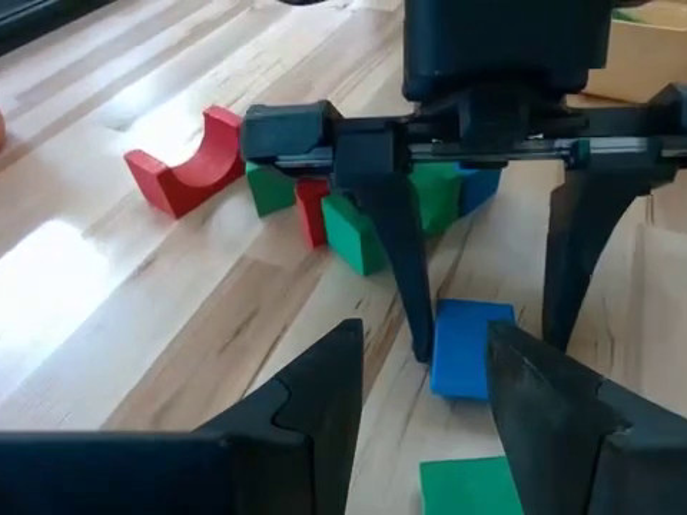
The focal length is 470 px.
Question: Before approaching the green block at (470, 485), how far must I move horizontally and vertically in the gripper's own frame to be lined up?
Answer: Move 14 mm to the right and 52 mm down.

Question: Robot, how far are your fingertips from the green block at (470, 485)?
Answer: The gap is 54 mm.

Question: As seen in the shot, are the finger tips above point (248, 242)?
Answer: No.

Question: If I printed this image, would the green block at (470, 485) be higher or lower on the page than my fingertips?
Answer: The green block at (470, 485) is lower in the image.

